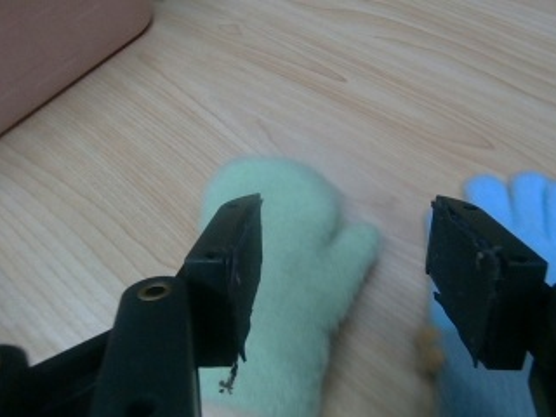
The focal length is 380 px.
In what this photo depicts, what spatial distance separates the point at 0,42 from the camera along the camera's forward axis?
0.743 feet

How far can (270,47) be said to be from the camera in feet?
0.88

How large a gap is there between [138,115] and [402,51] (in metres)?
0.18

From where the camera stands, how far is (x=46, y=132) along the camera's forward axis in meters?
0.26

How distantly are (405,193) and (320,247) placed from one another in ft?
0.20

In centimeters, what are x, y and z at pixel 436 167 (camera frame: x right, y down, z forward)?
(8.7, -2.2, 19.9)

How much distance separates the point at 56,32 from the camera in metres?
0.24

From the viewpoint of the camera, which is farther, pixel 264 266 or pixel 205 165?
pixel 205 165

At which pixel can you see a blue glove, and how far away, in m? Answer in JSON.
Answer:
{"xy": [549, 218], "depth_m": 0.164}

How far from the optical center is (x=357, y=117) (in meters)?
0.23

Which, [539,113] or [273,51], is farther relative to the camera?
[273,51]

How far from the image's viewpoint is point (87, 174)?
23.3cm

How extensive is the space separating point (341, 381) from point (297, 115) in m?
0.15

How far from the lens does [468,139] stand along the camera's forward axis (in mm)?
205

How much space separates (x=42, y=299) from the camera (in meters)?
0.20

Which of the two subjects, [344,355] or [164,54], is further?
[164,54]

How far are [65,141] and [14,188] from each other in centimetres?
4.0

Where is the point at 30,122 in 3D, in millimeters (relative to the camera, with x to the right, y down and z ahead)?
(-163, -57, 262)
